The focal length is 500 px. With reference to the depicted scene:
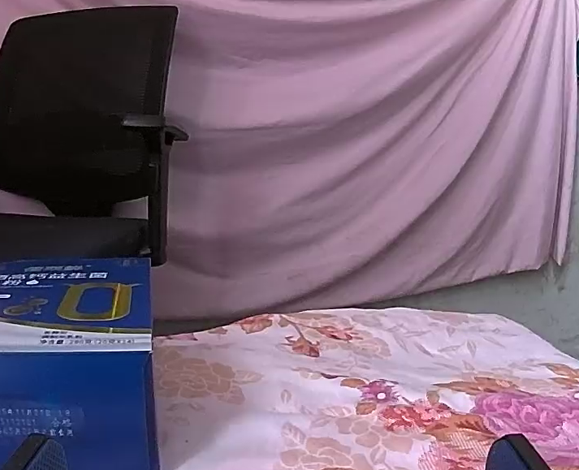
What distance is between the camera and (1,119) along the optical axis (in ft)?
3.254

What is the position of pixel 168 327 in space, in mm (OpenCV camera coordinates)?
(-326, 246, 1301)

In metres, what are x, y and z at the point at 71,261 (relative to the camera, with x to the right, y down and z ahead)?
(-0.167, 0.018, 0.358)

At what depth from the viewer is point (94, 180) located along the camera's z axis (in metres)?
1.037

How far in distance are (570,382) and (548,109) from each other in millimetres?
1224

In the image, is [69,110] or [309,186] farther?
[309,186]

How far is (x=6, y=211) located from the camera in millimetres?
1067

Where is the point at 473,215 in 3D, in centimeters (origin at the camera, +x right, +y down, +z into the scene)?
(52.2, -6.4, 135.4)

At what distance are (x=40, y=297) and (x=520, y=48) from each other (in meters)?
1.471

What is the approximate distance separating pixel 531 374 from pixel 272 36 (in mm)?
1028

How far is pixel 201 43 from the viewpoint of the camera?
1.153 m

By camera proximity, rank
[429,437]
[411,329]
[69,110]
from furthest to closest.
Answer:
[69,110]
[411,329]
[429,437]

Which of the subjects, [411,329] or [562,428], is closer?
[562,428]

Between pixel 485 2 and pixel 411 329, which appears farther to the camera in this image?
pixel 485 2

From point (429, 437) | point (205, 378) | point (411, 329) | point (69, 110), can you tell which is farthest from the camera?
point (69, 110)

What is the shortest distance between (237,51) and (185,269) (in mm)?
563

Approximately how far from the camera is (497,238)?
1.403 metres

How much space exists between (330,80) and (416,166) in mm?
326

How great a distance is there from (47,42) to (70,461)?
1.085m

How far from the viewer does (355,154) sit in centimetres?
128.6

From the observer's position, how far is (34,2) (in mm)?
1034

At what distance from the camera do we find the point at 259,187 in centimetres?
124.3

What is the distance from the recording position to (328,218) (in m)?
1.291
